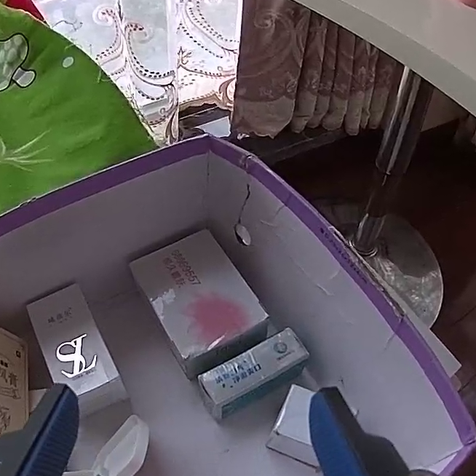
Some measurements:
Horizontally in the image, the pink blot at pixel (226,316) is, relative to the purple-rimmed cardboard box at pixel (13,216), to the right.
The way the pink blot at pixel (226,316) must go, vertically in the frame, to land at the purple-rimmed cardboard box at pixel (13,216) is up.
